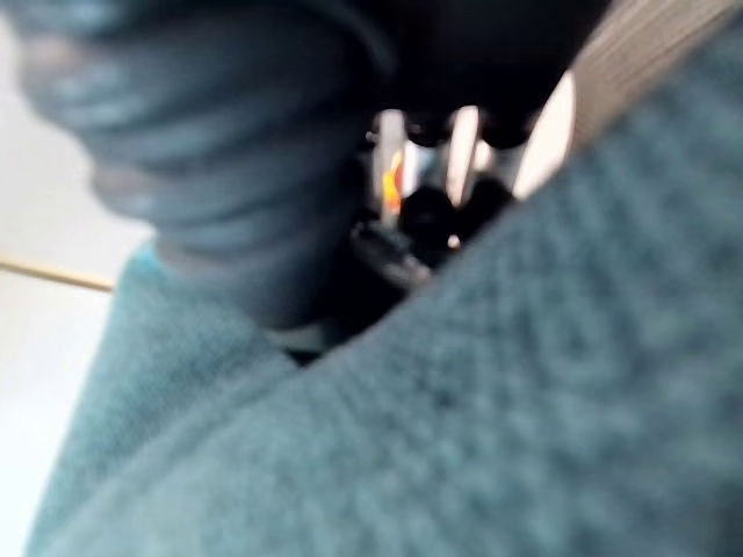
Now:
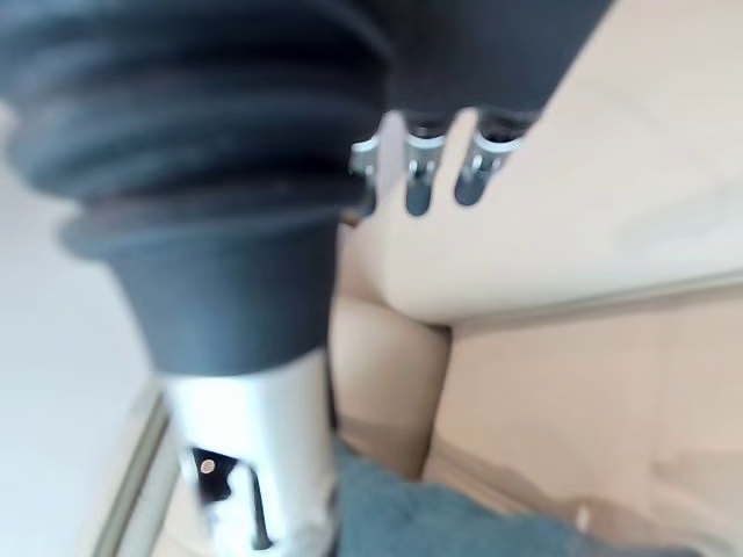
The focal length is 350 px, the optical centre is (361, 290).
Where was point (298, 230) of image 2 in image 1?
on the gripper
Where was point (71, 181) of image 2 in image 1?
moved
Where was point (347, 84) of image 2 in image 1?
on the gripper
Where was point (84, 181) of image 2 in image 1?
moved
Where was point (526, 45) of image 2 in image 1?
on the gripper
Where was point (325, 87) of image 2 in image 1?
on the gripper
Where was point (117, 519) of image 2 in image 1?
out of view
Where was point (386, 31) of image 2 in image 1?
on the gripper
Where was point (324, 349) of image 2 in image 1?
on the gripper
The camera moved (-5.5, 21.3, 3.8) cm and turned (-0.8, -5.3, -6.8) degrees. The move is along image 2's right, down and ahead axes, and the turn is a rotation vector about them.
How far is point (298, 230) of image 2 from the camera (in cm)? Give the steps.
In image 1: it moves with the camera, so can't triangulate
Estimated depth ~ 5.2 cm
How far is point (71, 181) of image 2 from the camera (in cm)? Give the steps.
In image 1: it moved, so can't triangulate
Estimated depth ~ 4.7 cm
